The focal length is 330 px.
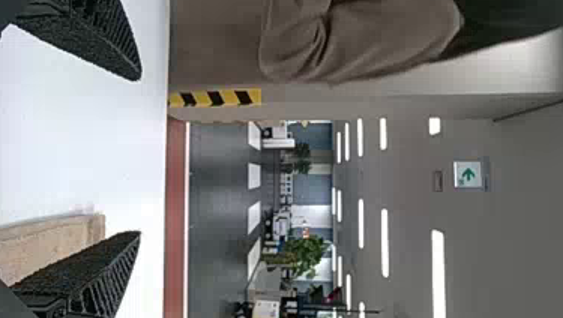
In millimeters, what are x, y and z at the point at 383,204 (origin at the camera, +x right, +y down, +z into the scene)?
(1980, 892, 6437)

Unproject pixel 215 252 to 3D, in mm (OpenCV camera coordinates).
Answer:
(-847, 1197, 4125)

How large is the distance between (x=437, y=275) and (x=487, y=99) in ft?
8.331

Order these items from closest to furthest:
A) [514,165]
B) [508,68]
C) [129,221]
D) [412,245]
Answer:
[129,221], [508,68], [514,165], [412,245]

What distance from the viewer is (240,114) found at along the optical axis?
8.386ft

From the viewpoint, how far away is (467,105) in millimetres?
2272

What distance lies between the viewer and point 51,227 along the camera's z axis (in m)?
0.303

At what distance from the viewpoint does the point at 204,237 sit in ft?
12.079

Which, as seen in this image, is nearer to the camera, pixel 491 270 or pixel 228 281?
pixel 491 270

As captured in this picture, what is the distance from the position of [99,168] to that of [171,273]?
103.50 inches

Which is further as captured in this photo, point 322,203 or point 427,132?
point 322,203

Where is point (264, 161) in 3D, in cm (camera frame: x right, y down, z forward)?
(-47.0, 6.0, 901.1)

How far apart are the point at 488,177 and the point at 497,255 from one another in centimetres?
65.2

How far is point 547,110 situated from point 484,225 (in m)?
1.184

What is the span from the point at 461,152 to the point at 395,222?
2544 mm

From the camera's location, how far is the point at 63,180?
328mm

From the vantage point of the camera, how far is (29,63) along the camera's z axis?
284 mm

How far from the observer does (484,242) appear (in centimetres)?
296.1

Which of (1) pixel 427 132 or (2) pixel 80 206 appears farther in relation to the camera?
(1) pixel 427 132

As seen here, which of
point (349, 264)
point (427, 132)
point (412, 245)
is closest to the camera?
point (427, 132)

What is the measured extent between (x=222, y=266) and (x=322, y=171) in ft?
18.292

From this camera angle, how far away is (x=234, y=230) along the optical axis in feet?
17.455

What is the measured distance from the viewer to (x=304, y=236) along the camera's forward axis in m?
9.233
